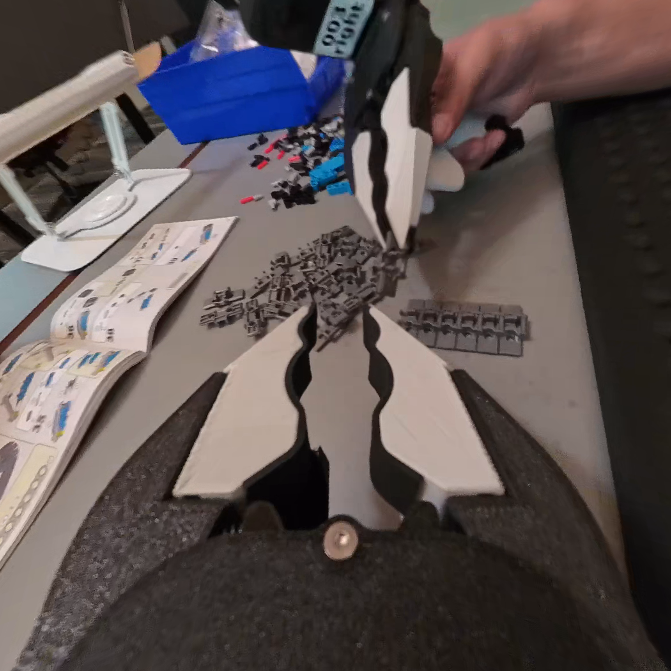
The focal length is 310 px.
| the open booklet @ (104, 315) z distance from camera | 11.7 inches. |
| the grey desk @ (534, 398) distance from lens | 6.6 inches. |
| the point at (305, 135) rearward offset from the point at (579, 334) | 10.6 inches. |
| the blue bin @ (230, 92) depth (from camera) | 18.3 inches. |
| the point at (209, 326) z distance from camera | 10.8 inches. |
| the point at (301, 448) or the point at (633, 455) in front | The point at (301, 448). |
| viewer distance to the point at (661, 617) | 4.1 inches. |
